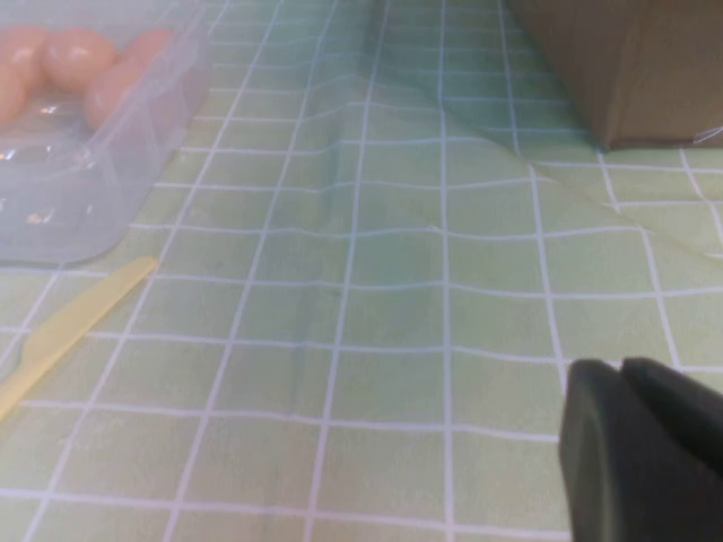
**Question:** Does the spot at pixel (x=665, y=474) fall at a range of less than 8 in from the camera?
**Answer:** yes

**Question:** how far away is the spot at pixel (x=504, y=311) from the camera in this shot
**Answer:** 12.2 in, roughly.

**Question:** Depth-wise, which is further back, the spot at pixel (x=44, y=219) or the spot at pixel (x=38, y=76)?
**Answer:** The spot at pixel (x=38, y=76) is further.

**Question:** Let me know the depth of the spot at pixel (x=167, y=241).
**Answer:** It's about 14.1 in away.

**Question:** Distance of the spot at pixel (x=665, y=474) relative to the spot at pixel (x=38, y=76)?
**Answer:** It's about 18.3 in.

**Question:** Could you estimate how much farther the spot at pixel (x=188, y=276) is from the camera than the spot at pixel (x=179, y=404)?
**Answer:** 2.3 in farther.

